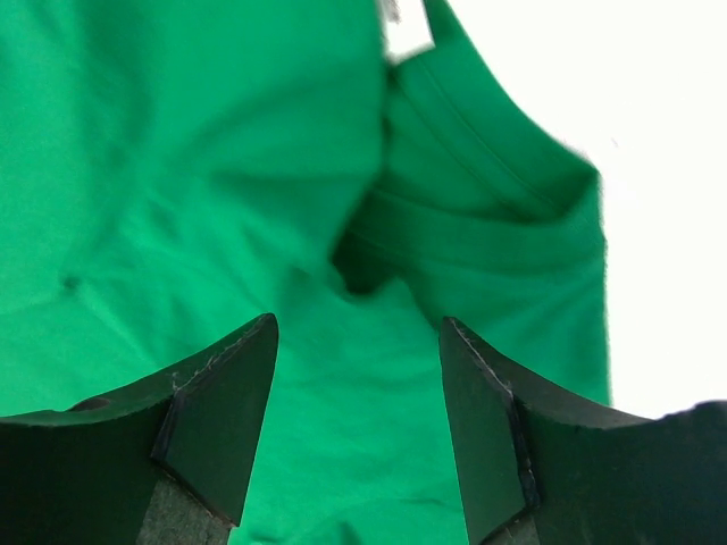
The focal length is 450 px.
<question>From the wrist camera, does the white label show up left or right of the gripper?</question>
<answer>right</answer>
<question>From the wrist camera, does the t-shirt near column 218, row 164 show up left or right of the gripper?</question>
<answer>left</answer>
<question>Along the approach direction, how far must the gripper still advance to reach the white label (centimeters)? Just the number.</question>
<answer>5.9</answer>
